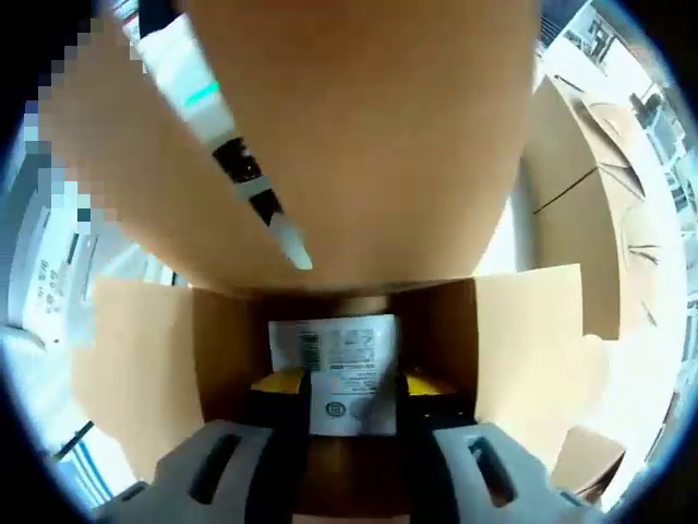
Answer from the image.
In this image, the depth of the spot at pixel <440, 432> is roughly 2 in.
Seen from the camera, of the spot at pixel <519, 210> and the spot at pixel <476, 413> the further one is the spot at pixel <519, 210>.
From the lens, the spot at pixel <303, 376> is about 4 in away.
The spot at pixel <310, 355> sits 4 in from the camera.
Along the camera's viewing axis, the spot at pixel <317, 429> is 4 in out.
